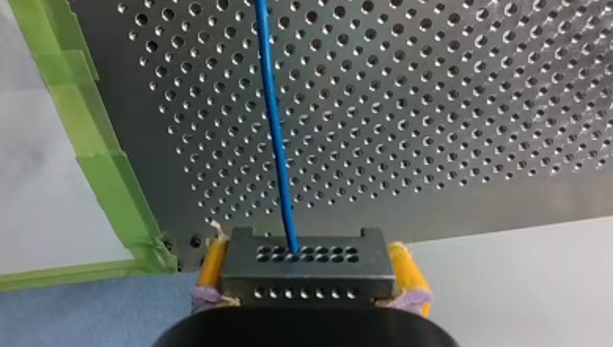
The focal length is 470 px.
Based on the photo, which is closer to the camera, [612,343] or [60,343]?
[60,343]

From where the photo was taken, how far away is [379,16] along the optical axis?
344 millimetres

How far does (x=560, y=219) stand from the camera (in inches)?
17.99

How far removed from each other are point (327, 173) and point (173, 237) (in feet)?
0.555

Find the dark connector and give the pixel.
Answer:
(305, 275)

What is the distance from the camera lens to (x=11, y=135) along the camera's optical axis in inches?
15.76

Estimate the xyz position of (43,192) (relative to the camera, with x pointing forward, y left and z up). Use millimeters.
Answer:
(434, 242, -17)

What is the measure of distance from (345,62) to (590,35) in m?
0.180

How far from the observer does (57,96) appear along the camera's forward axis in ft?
1.235

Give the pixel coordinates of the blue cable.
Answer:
(275, 118)

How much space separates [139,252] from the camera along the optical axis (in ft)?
1.574

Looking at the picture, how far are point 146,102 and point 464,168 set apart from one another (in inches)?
10.86

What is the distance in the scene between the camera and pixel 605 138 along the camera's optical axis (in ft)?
1.331

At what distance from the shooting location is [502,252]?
0.521 metres

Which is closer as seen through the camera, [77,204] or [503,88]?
[503,88]

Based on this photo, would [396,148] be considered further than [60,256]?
No

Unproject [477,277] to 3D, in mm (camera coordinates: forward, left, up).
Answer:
(553, -199, -121)

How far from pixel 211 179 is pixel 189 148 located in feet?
0.120

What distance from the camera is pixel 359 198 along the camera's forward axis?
43.9 centimetres
